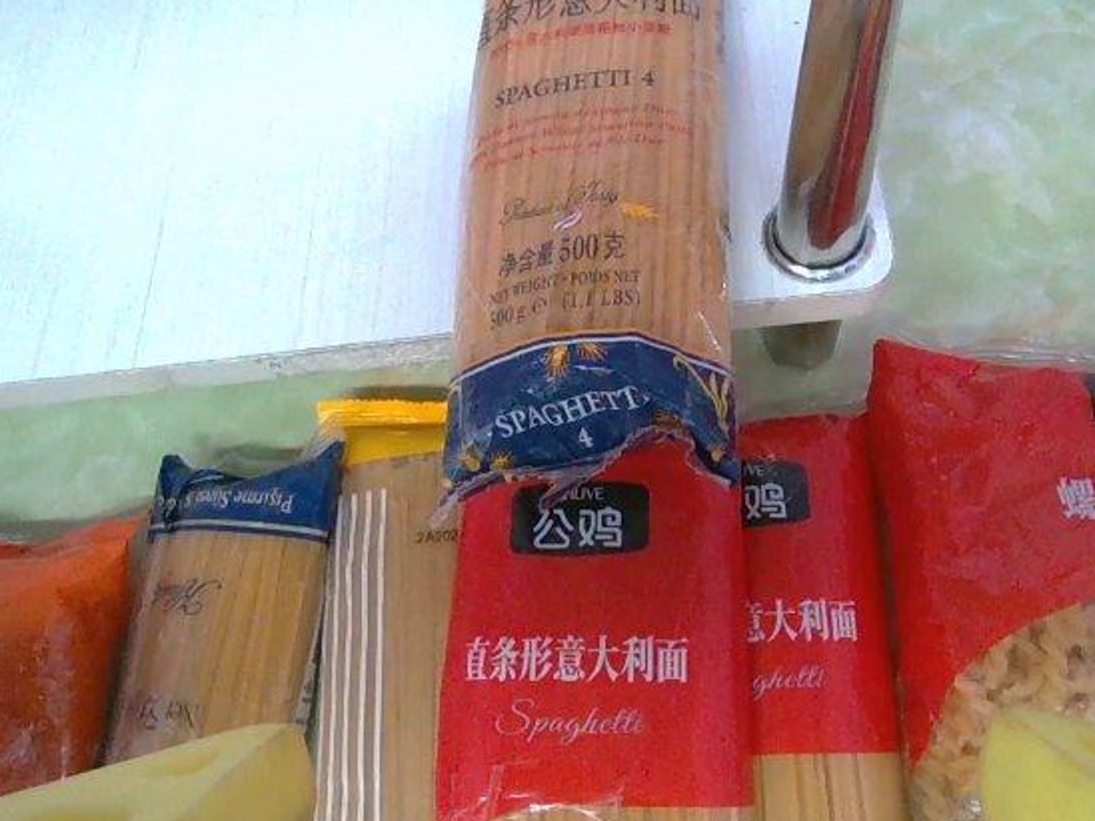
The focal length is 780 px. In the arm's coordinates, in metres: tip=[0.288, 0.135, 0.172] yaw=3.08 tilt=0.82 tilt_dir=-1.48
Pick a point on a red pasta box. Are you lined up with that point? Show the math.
Red pasta box: pixel (596, 652)
Where the gripper would land if it went straight down: (715, 756)
Gap right in the picture ≈ -0.030 m
Gap up in the picture ≈ 0.026 m
Picture right, in the arm's axes = (cos(yaw), sin(yaw)) = (cos(3.08), sin(3.08)) = (-0.998, 0.062)
Picture up, in the arm's axes = (-sin(yaw), cos(yaw)) = (-0.062, -0.998)
Move = gap right · picture right + gap up · picture up = -0.030 · (-0.998, 0.062) + 0.026 · (-0.062, -0.998) = (0.028, -0.028) m
New position = tip + move = (0.288, 0.135) + (0.028, -0.028) = (0.316, 0.107) m
Length of the move = √(0.028² + (-0.028)²) = 0.040 m
Lined up (within 0.02 m)? 0.040 ≥ 0.02, so no
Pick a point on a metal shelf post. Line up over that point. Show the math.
Metal shelf post: pixel (836, 132)
Where the gripper would land if it went straight down: (715, 756)
Gap right in the picture ≈ 0.039 m
Gap up in the picture ≈ 0.129 m
Picture right, in the arm's axes = (cos(yaw), sin(yaw)) = (cos(3.08), sin(3.08)) = (-0.998, 0.062)
Picture up, in the arm's axes = (-sin(yaw), cos(yaw)) = (-0.062, -0.998)
Move = gap right · picture right + gap up · picture up = 0.039 · (-0.998, 0.062) + 0.129 · (-0.062, -0.998) = (-0.047, -0.126) m
New position = tip + move = (0.288, 0.135) + (-0.047, -0.126) = (0.241, 0.009) m
Length of the move = √((-0.047)² + (-0.126)²) = 0.134 m
Lined up already (within 0.02 m)? 0.134 ≥ 0.02, so no
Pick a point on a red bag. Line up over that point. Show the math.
Red bag: pixel (1086, 572)
Where the gripper would land if it went straight down: (715, 756)
Gap right in the picture ≈ 0.100 m
Gap up in the picture ≈ 0.044 m
Picture right, in the arm's axes = (cos(yaw), sin(yaw)) = (cos(3.08), sin(3.08)) = (-0.998, 0.062)
Picture up, in the arm's axes = (-sin(yaw), cos(yaw)) = (-0.062, -0.998)
Move = gap right · picture right + gap up · picture up = 0.100 · (-0.998, 0.062) + 0.044 · (-0.062, -0.998) = (-0.103, -0.038) m
New position = tip + move = (0.288, 0.135) + (-0.103, -0.038) = (0.185, 0.097) m
Length of the move = √((-0.103)² + (-0.038)²) = 0.110 m
Lined up already (within 0.02 m)? 0.110 ≥ 0.02, so no
